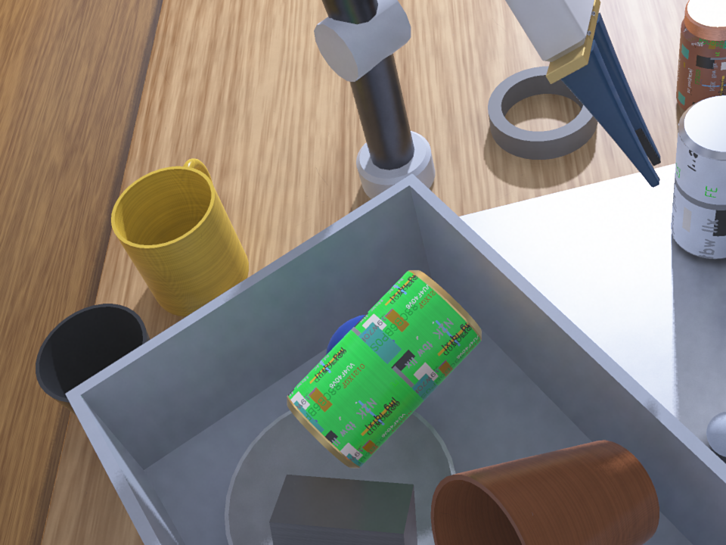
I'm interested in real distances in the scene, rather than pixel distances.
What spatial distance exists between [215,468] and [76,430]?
138 mm

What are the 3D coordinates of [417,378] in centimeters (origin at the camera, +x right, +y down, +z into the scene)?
(3.4, 6.6, 59.4)

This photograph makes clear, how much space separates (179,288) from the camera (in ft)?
2.667

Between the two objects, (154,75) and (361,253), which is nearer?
(361,253)

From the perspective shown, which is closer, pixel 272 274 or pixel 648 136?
pixel 648 136

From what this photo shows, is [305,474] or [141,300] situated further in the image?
[141,300]

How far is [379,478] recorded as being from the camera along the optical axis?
2.307ft

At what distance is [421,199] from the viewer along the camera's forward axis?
0.716 m

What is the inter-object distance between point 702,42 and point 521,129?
17.0 cm

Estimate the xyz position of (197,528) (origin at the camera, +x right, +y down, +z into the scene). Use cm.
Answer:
(-12.3, 19.1, 71.3)

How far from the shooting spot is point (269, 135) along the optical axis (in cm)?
97.4

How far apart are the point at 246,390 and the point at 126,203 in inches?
7.79

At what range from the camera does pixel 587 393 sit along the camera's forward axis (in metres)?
0.643

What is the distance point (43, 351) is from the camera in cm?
73.3

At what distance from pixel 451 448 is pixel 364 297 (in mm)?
144

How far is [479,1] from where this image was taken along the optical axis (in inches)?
40.87

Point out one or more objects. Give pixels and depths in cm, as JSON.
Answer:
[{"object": "mug", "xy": [187, 257], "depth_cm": 78.7}]

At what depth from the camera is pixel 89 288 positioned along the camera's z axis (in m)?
1.134
